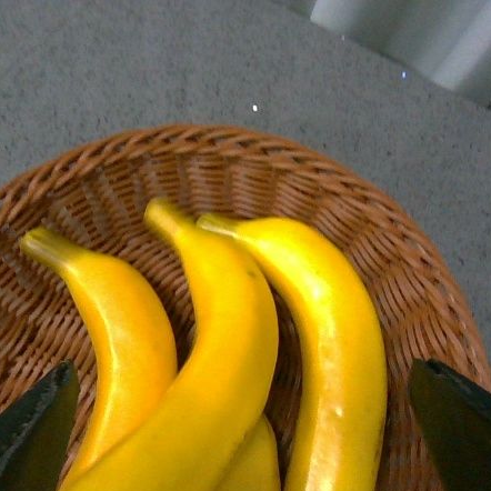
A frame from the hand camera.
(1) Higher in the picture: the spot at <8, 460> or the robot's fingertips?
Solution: The robot's fingertips are higher in the picture.
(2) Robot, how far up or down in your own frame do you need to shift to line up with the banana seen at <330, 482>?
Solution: That's 10.6 centimetres down, gripper frame.
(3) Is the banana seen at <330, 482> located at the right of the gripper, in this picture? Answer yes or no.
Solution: yes
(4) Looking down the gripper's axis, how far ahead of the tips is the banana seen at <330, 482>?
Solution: Looks like 4.5 centimetres.
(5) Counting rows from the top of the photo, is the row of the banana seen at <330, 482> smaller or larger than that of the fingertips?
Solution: The row number is larger for the banana seen at <330, 482>.
